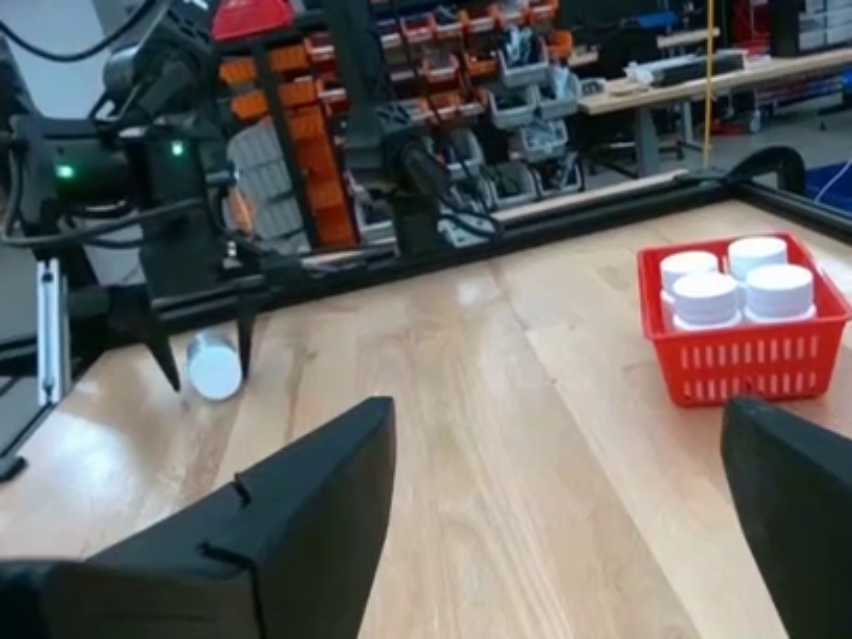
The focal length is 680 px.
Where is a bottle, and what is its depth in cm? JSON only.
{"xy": [212, 367], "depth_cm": 55.5}
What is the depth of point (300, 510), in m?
0.068
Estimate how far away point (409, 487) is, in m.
0.395
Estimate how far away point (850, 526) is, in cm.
7.3
